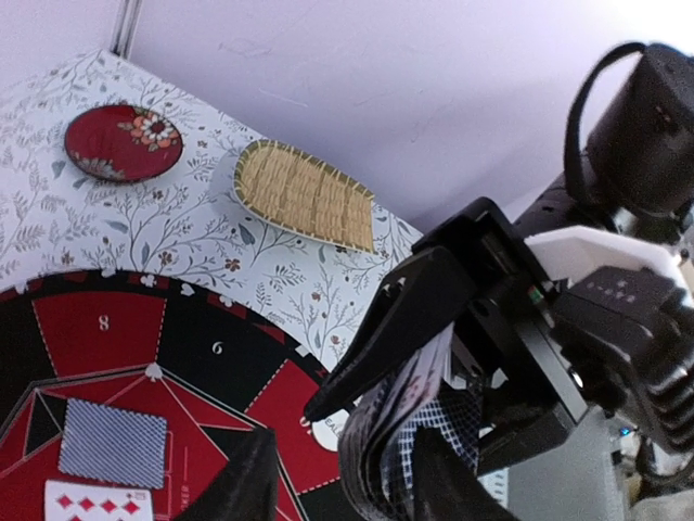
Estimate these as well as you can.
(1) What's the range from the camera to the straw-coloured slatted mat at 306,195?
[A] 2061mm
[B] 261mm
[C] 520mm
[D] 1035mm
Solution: [C]
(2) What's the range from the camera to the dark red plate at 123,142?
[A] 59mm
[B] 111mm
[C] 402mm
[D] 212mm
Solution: [C]
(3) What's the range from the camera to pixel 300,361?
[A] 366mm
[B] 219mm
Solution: [A]
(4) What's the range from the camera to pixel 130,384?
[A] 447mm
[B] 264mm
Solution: [B]
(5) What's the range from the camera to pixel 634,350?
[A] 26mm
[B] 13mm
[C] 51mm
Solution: [C]
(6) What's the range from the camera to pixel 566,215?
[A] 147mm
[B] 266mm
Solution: [A]
